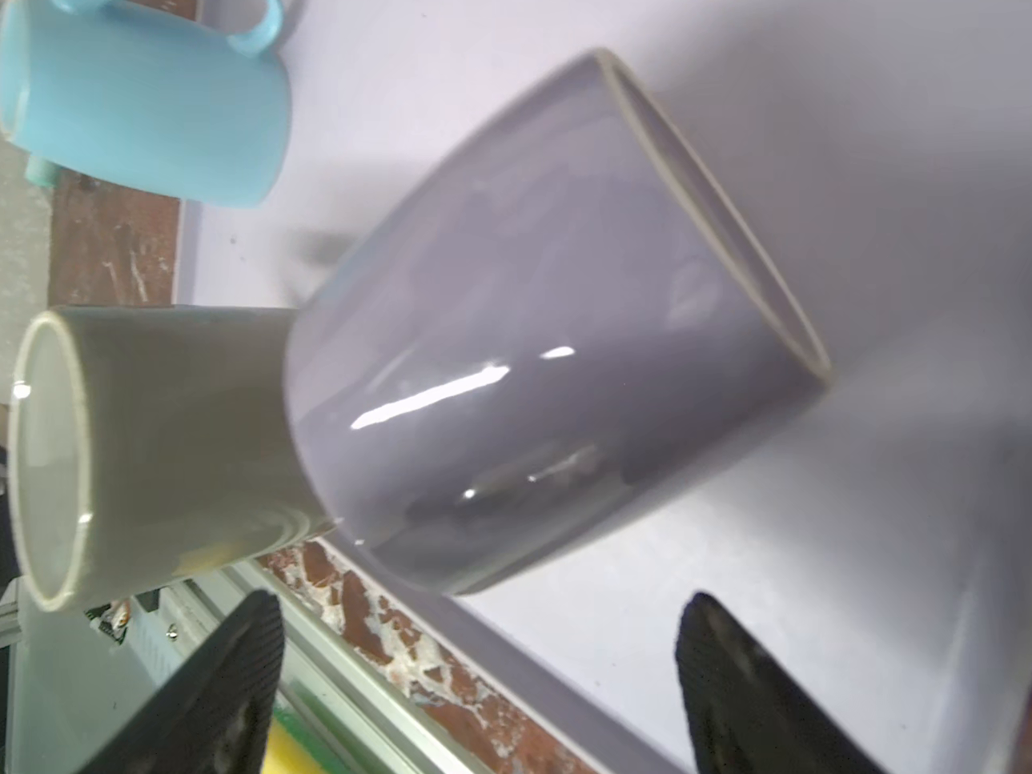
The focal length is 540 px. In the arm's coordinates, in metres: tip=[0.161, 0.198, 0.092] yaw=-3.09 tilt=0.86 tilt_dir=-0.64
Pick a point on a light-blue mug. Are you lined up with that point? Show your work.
Light-blue mug: pixel (136, 98)
Going straight down, the gripper lands at: (521, 583)
Offset right in the image ≈ -0.193 m
Offset up in the image ≈ 0.140 m
Image right, in the arm's axes = (cos(yaw), sin(yaw)) = (cos(-3.09), sin(-3.09)) = (-0.999, -0.052)
Image up, in the arm's axes = (-sin(yaw), cos(yaw)) = (0.052, -0.999)
Move = offset right * image right + offset up * image up = -0.193 * (-0.999, -0.052) + 0.140 * (0.052, -0.999) = (0.200, -0.130) m
Goal = tip + move = (0.161, 0.198) + (0.200, -0.130) = (0.361, 0.068) m
Distance to move = sqrt(0.200^2 + (-0.130)^2) = 0.239 m
Lined up (within 0.02 m)? 0.239 >= 0.02, so no
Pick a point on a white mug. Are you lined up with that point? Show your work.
White mug: pixel (158, 485)
Going straight down, the gripper lands at: (521, 583)
Offset right in the image ≈ -0.085 m
Offset up in the image ≈ 0.010 m
Image right, in the arm's axes = (cos(yaw), sin(yaw)) = (cos(-3.09), sin(-3.09)) = (-0.999, -0.052)
Image up, in the arm's axes = (-sin(yaw), cos(yaw)) = (0.052, -0.999)
Move = offset right * image right + offset up * image up = -0.085 * (-0.999, -0.052) + 0.010 * (0.052, -0.999) = (0.085, -0.006) m
Goal = tip + move = (0.161, 0.198) + (0.085, -0.006) = (0.246, 0.192) m
Distance to move = sqrt(0.085^2 + (-0.006)^2) = 0.085 m
Lined up (within 0.02 m)? 0.085 >= 0.02, so no
